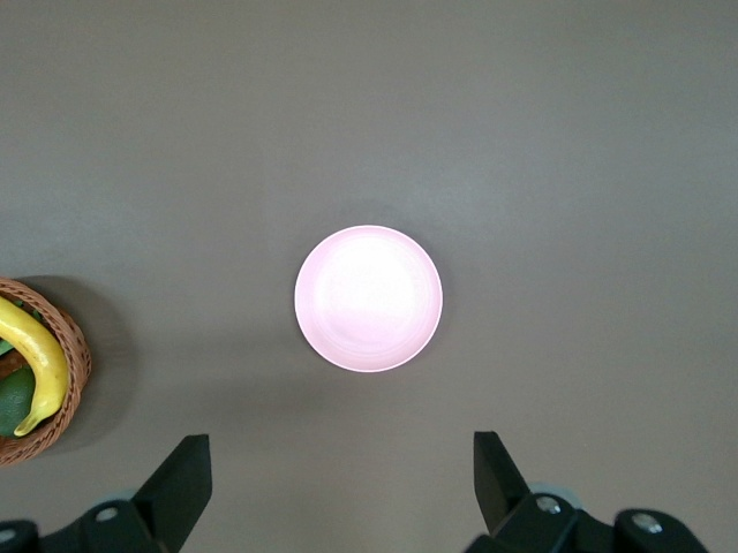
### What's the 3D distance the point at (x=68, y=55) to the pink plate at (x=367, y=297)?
0.521 meters

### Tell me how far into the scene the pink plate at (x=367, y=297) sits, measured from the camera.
0.613 meters

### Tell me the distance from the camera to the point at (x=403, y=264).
0.611 meters

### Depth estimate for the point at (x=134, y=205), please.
0.611 meters

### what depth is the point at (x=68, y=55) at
0.599 meters

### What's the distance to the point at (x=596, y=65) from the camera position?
0.604 meters

